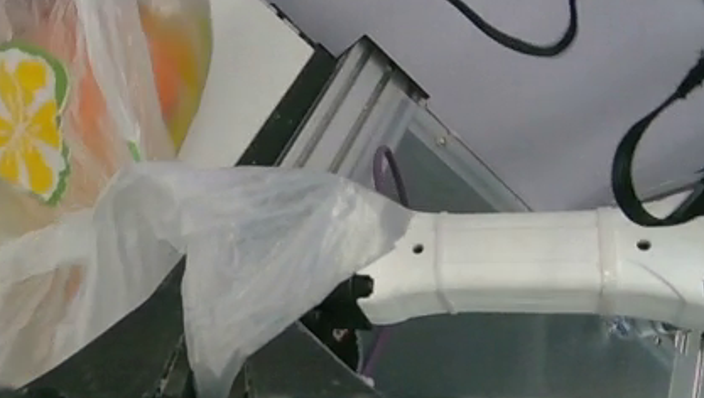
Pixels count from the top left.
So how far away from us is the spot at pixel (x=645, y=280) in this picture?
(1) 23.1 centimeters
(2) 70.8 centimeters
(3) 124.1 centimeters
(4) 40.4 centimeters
(4) 40.4 centimeters

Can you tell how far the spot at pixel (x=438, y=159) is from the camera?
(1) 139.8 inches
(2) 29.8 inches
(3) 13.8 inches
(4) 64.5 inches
(2) 29.8 inches

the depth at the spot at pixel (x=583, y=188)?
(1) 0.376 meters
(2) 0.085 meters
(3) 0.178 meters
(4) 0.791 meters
(4) 0.791 meters

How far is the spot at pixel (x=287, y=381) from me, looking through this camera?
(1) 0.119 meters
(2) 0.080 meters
(2) 0.080 meters

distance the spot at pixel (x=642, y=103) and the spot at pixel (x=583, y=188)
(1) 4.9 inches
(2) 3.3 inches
(1) 4.9 inches

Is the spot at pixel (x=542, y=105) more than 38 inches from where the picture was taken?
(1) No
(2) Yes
(1) No

